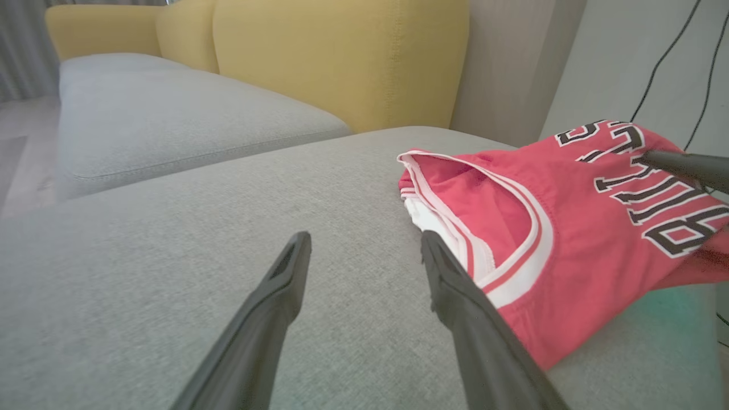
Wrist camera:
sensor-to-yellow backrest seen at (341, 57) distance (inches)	27.0
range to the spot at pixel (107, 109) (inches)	22.6
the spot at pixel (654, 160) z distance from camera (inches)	8.1
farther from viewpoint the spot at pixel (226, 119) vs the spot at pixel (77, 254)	spot at pixel (226, 119)
